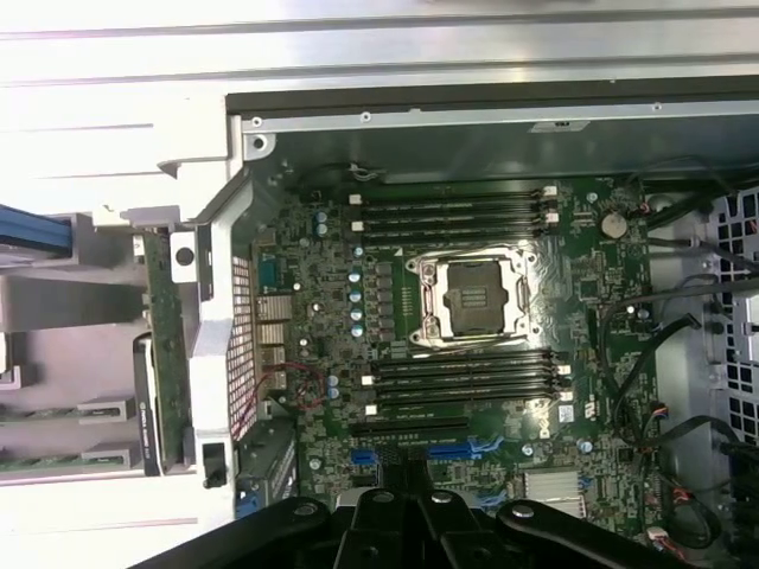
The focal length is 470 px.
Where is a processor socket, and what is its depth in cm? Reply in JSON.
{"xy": [469, 296], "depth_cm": 36.0}
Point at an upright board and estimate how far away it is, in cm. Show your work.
Pixel: (160, 345)
Edges: (153, 231), (167, 470)
Span in the image = √((167 − 153)² + (470 − 231)²) = 239 px
True span ≈ 15.8 cm
Distance = focal length × true span / span in the image = 470 × 15.8 / 239 = 31.1 cm
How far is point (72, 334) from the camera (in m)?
0.366
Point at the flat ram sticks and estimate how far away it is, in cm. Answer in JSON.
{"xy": [42, 415], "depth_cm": 35.6}
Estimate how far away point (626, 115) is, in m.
0.219
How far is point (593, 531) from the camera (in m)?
0.092
